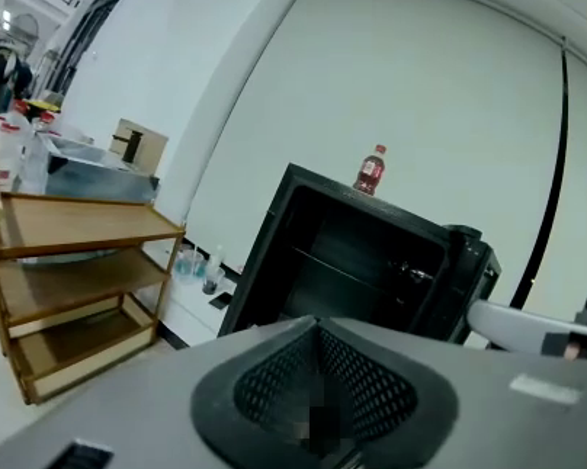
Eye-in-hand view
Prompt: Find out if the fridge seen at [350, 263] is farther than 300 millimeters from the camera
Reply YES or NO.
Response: YES.

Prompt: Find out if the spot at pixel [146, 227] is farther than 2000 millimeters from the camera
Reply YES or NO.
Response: NO.

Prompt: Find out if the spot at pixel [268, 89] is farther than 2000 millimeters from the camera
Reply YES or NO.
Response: NO.

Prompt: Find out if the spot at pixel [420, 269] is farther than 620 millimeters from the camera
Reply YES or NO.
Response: NO.

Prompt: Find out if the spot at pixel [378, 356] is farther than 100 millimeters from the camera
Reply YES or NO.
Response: NO.

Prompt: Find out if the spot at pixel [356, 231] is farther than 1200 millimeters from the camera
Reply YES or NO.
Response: NO.

